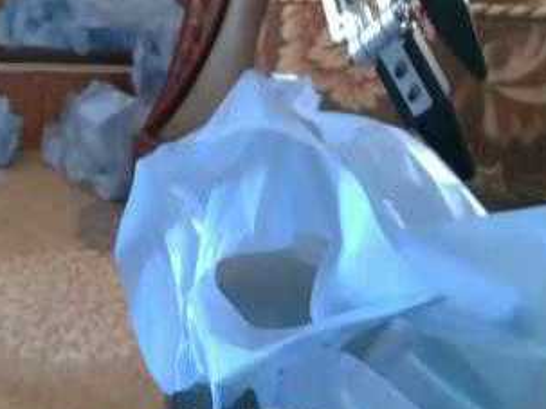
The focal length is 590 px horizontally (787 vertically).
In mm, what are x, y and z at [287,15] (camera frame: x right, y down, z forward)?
(17, -211, 891)

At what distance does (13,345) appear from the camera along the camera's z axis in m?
0.797

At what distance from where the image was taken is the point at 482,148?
2.496ft

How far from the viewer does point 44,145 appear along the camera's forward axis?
57.30 inches

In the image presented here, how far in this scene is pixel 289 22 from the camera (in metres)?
0.888

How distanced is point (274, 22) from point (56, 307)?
0.480 meters

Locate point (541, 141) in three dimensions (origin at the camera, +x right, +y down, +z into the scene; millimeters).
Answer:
(302, -54, 733)

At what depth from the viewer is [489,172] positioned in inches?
30.09

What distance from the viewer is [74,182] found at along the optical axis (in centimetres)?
138.0

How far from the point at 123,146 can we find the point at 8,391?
2.138 ft

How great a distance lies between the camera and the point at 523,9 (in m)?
0.747

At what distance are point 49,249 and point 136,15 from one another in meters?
0.826

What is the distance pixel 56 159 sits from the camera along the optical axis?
142.8 cm

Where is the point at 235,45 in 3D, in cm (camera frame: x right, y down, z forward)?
(-6.9, -20.4, 101.4)

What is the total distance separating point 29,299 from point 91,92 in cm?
52.7

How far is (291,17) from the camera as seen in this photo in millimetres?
887
